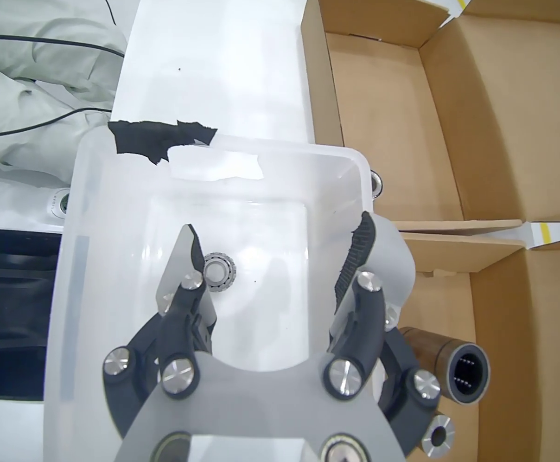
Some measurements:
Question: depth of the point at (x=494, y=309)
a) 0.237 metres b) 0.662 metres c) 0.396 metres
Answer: a

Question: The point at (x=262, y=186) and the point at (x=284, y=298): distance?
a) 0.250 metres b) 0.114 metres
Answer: b

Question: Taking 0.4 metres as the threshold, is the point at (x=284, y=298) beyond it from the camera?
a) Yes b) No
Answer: b

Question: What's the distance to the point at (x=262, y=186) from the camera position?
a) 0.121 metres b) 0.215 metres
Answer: b

